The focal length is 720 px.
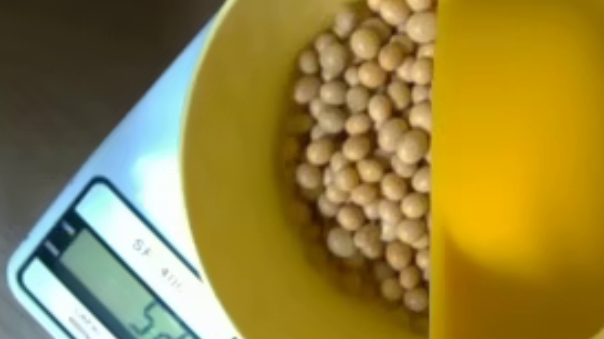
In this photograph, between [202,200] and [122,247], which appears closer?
[202,200]

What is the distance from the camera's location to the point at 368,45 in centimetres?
17.2

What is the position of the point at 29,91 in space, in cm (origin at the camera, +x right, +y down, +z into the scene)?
(-9.0, -2.6, 26.2)

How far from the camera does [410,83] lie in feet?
0.568

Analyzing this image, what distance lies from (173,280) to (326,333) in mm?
77

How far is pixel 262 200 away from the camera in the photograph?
0.175 m

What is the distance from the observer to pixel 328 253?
0.184 meters

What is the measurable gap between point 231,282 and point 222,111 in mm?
38

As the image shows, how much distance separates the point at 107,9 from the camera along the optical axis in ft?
0.820

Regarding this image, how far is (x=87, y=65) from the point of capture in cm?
25.5

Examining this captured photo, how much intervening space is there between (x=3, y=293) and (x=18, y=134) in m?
0.059

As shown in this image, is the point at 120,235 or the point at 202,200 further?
the point at 120,235

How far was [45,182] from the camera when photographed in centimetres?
26.6

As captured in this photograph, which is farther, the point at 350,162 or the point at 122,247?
the point at 122,247

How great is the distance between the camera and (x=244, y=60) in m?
0.162

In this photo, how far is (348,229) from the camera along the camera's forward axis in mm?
181

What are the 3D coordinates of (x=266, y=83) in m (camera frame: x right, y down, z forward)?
(-0.007, -0.020, 0.171)

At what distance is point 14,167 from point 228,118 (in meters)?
0.133

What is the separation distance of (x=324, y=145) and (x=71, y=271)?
0.112m

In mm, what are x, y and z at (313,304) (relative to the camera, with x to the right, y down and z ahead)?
(3, 33, 175)

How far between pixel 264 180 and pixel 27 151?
124 millimetres
